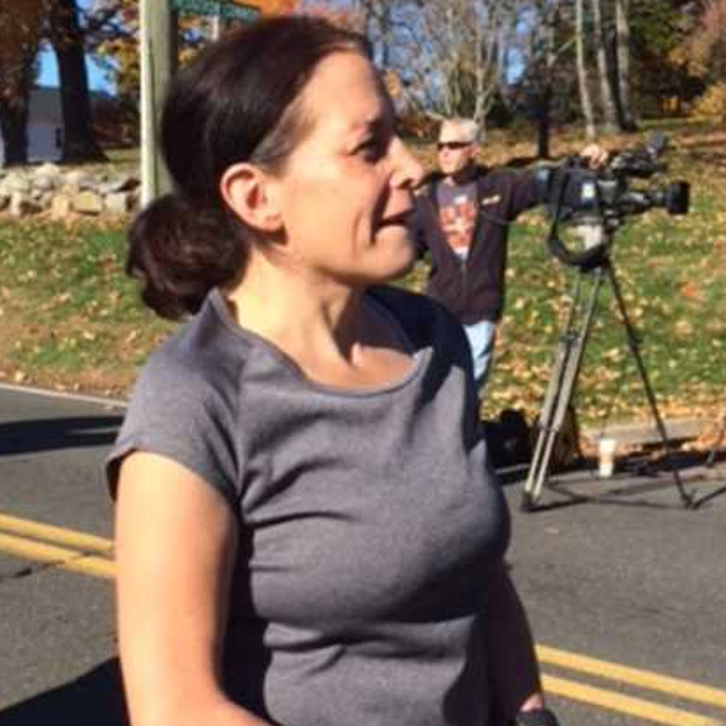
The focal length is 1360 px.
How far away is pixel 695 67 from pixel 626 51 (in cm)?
235

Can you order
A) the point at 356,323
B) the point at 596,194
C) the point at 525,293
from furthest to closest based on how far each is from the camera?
1. the point at 525,293
2. the point at 596,194
3. the point at 356,323

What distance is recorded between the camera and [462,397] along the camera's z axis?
5.72 feet

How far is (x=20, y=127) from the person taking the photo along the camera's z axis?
90.1 ft

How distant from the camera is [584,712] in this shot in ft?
13.9

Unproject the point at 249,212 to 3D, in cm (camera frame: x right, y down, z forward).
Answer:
(-14, -18, 162)

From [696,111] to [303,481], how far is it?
33.2 meters

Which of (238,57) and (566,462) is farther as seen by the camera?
(566,462)

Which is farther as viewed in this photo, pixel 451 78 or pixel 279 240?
pixel 451 78

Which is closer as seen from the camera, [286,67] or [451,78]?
[286,67]

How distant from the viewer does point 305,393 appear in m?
1.53

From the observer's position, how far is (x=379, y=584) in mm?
1515

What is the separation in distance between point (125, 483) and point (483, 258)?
18.3 ft

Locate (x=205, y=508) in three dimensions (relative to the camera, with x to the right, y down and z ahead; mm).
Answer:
(-163, 149, 1410)

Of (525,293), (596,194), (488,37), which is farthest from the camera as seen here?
(488,37)

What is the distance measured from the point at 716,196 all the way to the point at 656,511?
11.1m

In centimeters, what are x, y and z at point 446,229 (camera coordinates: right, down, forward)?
(42, -68, 691)

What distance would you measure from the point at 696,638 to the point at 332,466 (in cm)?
370

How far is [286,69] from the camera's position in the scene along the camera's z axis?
1.58 meters

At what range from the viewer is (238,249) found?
168cm

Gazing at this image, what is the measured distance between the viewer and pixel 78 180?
17575 millimetres

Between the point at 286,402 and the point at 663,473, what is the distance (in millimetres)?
6350

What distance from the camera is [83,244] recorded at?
15472 mm
